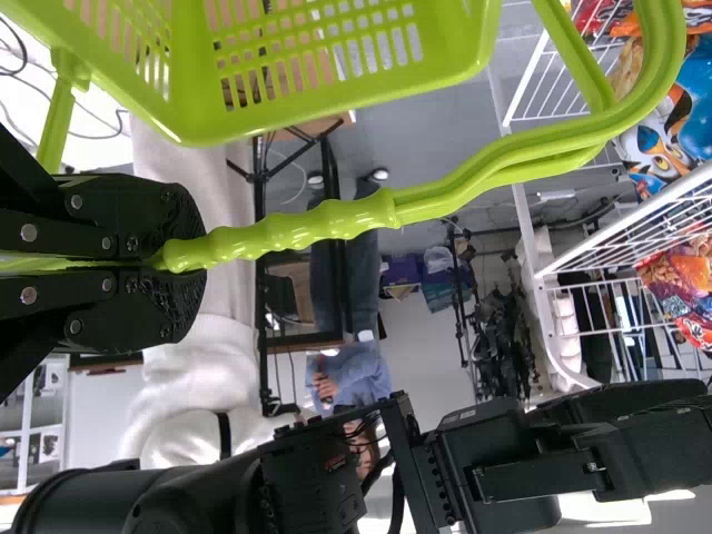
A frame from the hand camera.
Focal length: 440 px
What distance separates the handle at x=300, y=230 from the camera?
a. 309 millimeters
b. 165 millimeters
b
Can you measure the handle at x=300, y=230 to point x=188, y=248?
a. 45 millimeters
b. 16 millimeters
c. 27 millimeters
a
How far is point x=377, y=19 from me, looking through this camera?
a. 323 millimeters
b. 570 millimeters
a
